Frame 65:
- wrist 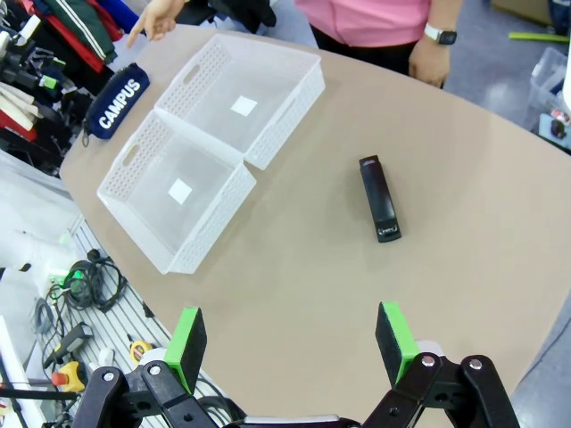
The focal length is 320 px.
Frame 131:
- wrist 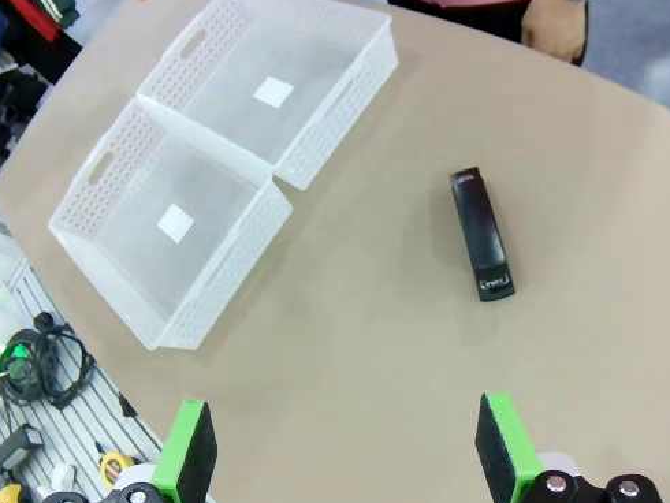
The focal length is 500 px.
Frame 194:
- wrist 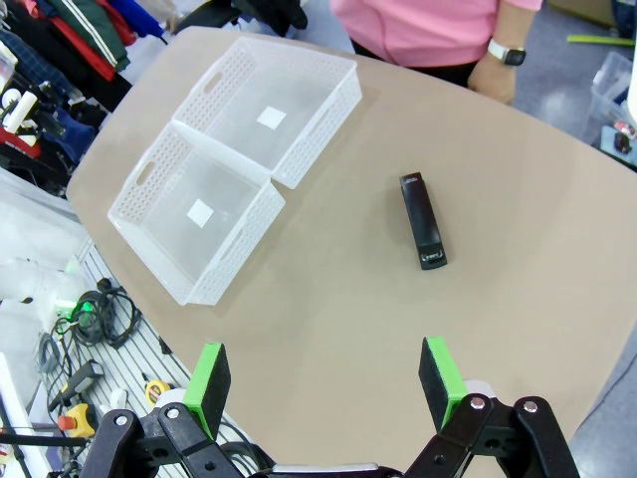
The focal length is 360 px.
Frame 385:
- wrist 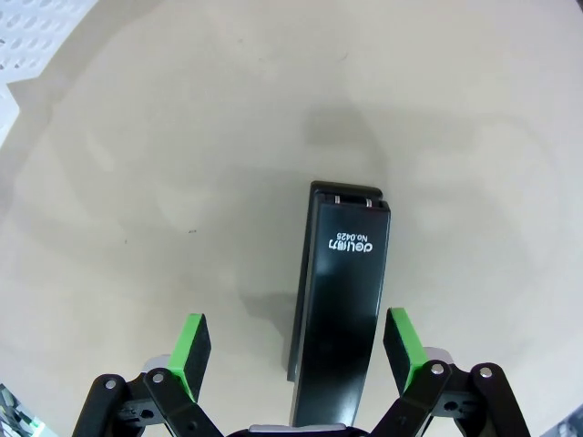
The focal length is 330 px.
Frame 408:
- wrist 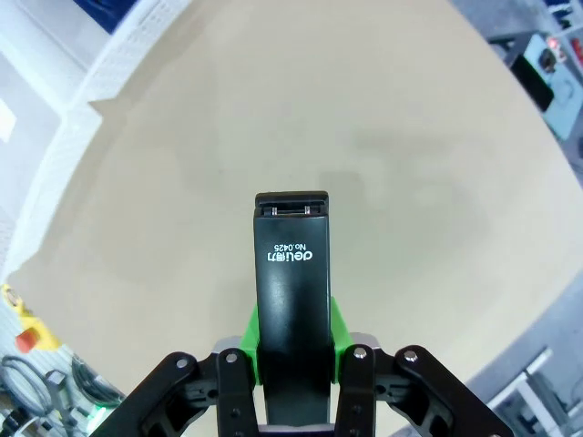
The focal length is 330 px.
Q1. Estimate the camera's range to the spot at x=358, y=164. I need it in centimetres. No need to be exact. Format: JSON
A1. {"answer_cm": 28}

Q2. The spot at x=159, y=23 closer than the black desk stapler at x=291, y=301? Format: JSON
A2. {"answer": false}

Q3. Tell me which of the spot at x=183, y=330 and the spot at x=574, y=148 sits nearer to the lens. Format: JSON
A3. {"answer": "spot at x=183, y=330"}

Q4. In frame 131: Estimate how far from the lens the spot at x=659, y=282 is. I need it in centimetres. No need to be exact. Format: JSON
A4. {"answer_cm": 37}

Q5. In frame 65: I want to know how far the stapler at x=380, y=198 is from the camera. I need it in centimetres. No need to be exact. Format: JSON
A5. {"answer_cm": 41}

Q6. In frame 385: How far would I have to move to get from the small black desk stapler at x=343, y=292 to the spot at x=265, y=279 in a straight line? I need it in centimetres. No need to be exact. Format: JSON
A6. {"answer_cm": 6}

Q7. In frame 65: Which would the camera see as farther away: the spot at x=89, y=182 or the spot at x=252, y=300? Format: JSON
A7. {"answer": "spot at x=89, y=182"}

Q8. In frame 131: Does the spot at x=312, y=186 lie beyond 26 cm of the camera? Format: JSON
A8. {"answer": true}

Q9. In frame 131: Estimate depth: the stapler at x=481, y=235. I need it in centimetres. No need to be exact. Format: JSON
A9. {"answer_cm": 41}

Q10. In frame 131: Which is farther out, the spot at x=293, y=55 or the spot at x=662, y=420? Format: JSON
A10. {"answer": "spot at x=293, y=55"}

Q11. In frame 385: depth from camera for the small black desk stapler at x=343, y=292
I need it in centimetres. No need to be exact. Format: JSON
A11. {"answer_cm": 12}

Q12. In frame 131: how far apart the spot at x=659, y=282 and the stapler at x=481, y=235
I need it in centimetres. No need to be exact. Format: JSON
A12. {"answer_cm": 17}

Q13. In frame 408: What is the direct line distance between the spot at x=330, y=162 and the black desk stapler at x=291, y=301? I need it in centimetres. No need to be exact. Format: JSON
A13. {"answer_cm": 19}

